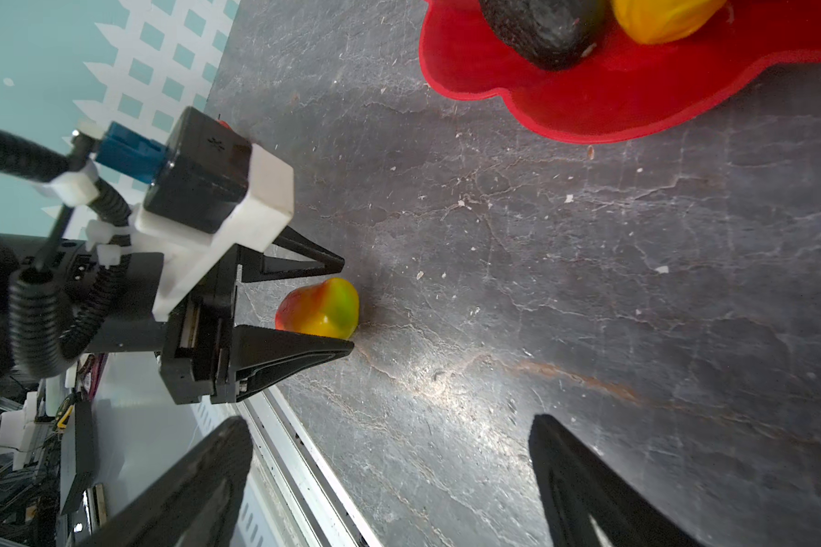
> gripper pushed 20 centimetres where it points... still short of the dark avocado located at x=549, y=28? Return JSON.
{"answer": false}
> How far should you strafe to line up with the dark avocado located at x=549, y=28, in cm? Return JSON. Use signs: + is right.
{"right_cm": 8.3}
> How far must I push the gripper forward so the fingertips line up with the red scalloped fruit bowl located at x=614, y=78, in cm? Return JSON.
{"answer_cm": 12.3}
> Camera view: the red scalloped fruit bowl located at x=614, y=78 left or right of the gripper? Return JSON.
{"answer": "right"}
